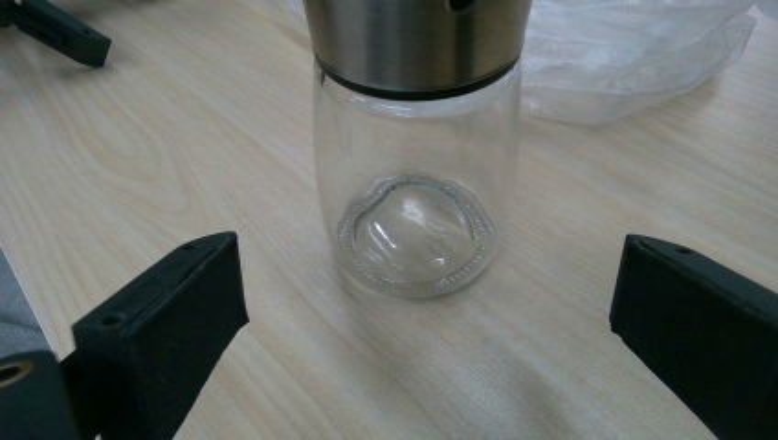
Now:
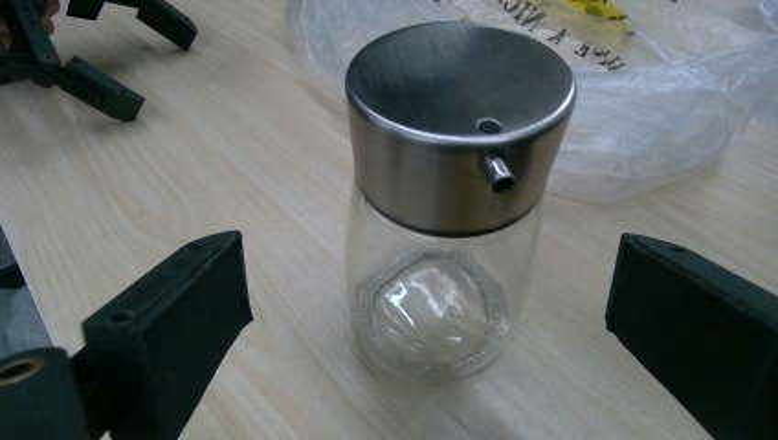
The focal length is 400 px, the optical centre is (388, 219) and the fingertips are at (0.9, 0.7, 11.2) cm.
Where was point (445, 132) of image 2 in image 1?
out of view
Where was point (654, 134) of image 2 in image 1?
[647, 43]
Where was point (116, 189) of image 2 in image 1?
[84, 132]
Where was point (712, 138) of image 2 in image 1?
[711, 53]
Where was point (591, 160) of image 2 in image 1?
[581, 76]
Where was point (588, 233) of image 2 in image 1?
[579, 155]
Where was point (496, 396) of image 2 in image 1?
[481, 313]
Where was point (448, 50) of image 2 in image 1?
out of view
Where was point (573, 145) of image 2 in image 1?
[561, 61]
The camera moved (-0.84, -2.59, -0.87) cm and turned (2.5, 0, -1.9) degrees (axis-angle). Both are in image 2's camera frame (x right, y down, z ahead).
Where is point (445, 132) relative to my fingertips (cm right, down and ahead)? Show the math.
In image 1: out of view, so can't triangulate
Depth ≈ 7.7 cm
Right of the camera = (x - centre x) × depth / focal length = (445 - 388) × 7.7 / 400 = 1.1 cm
Down from the camera = (y - centre y) × depth / focal length = (132 - 219) × 7.7 / 400 = -1.7 cm
From the fingertips = (right, down, depth) - fingertips = (1.1, -1.7, 7.7) - (0.9, 0.7, 11.2) = (0.2, -2.4, -3.5) cm
Between the fingers? no
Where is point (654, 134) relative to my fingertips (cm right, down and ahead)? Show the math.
In image 1: (647, 43)
Lens distortion: small
Corrected for the turn = (647, 43) rotated by (-2.5, 0, 1.9) degrees = (648, 72)
Disparity in y = 72 - 134 = -62 px
Pixels from centre = 72 - 219 = -147 px
Depth = (focal length × move down - pixels from centre × move ahead) / disparity = (400 × (-2.59) - (-147) × (-0.87)) / (-62) = (-1036 - 127.89) / (-62) = -1163.89 / (-62) = 18.8 cm
Right of the camera ≈ 12.6 cm
Down from the camera ≈ -4.1 cm
From the fingertips = (right, down, depth) - fingertips = (12.6, -4.1, 18.8) - (0.9, 0.7, 11.2) = (11.7, -4.8, 7.6) cm
Between the fingers? no
